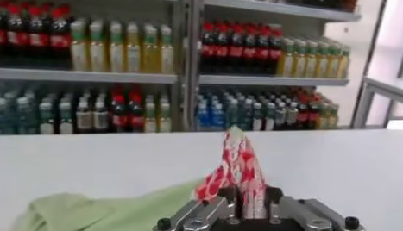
Question: Would you say the collar at pixel (68, 215) lies more than 40 centimetres from where the camera is?
a. No
b. Yes
Answer: a

Question: How far would I have to move to get from the collar at pixel (68, 215) to pixel (86, 126) in a straight line?
a. 176 centimetres
b. 106 centimetres
Answer: b

Question: Say which is nearer to the lens: pixel (168, 128) or pixel (370, 216).
a. pixel (370, 216)
b. pixel (168, 128)
Answer: a

